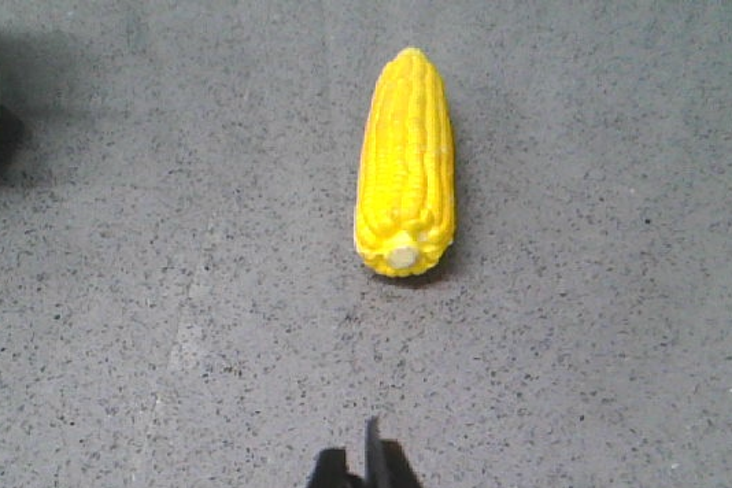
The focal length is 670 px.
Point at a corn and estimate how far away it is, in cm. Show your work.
Location: (403, 226)
Endpoints: (361, 162), (453, 162)
Span in the image = 453 − 361 = 92 px
True span ≈ 4.6 cm
Depth = focal length × true span / span in the image = 670 × 4.6 / 92 = 33.5 cm
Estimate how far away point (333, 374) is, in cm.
31.1
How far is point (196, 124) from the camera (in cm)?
43.3
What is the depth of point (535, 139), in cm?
41.2
